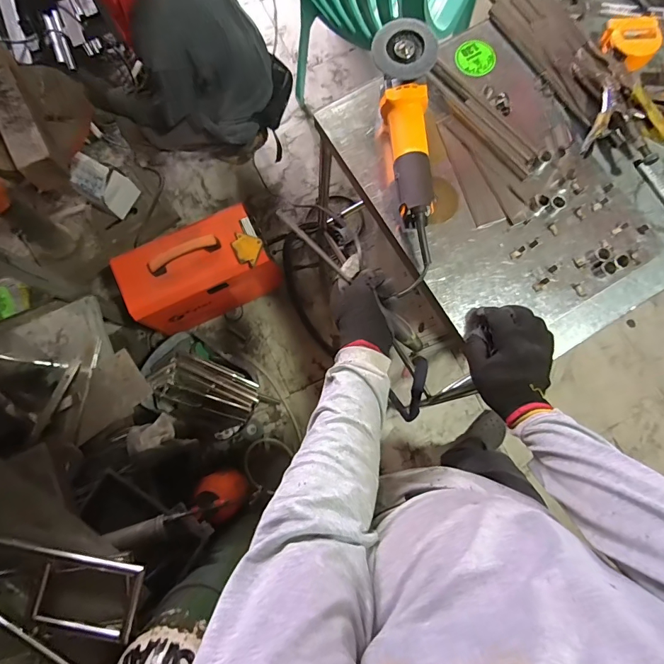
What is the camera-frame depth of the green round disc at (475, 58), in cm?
69.0
